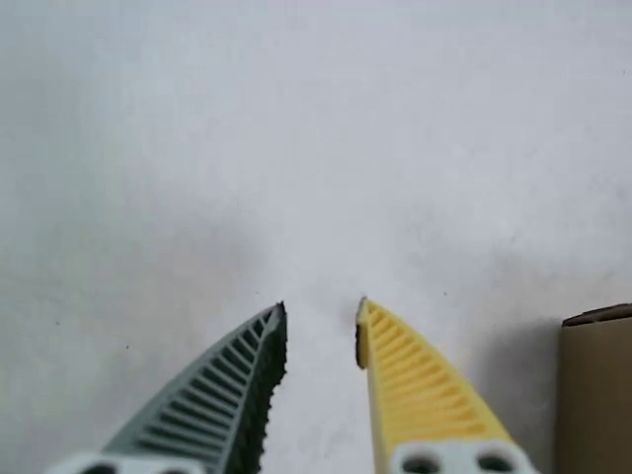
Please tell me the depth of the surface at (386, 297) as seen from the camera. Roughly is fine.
195 millimeters
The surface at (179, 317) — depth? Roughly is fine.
182 millimeters
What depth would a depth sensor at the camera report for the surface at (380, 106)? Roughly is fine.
217 millimeters
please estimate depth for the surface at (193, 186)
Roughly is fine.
196 millimeters
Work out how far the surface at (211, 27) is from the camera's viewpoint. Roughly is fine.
216 millimeters
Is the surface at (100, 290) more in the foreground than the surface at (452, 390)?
No
